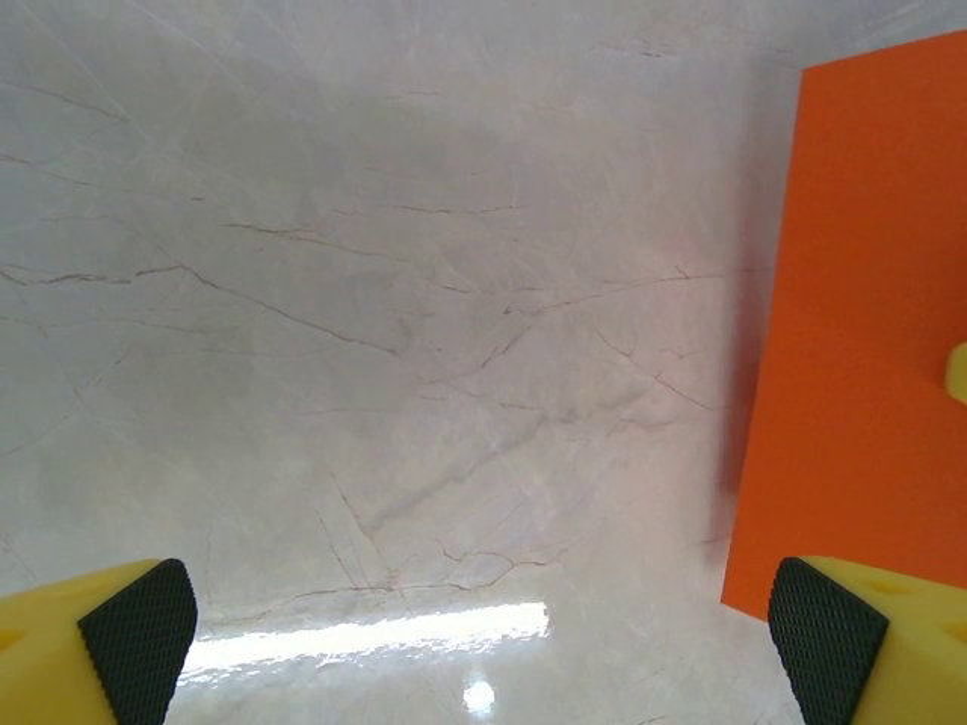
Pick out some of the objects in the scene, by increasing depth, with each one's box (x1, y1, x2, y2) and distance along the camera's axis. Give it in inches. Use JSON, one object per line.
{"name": "yellow object", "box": [946, 343, 967, 405], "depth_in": 6.5}
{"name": "orange box", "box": [722, 32, 967, 619], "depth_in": 7.3}

